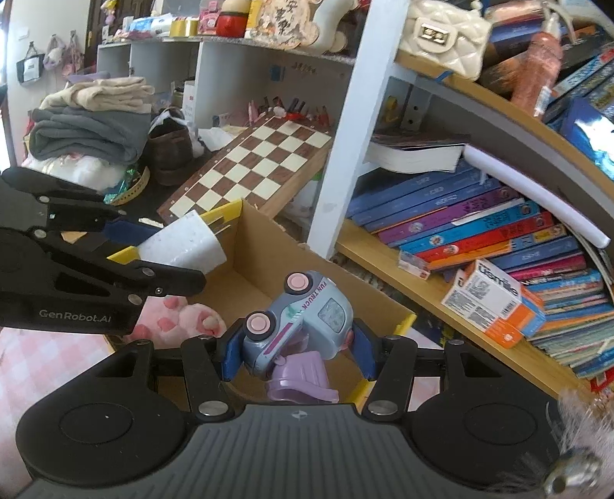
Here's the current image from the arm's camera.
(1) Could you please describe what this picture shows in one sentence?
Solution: A black robotic gripper with blue pads holds a bottle-like item above an open cardboard box, with another black robot arm on the left and cluttered shelves behind.
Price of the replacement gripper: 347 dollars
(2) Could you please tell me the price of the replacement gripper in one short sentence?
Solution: The replacement gripper costs 347 dollars.
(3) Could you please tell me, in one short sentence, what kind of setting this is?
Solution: It is a cluttered indoor space with shelves of books and assorted household items.
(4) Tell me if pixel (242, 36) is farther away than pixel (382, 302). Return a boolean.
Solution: true
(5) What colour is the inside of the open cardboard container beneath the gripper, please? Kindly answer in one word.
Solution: Brown
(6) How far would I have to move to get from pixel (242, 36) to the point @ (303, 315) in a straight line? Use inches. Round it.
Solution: approx. 21 inches
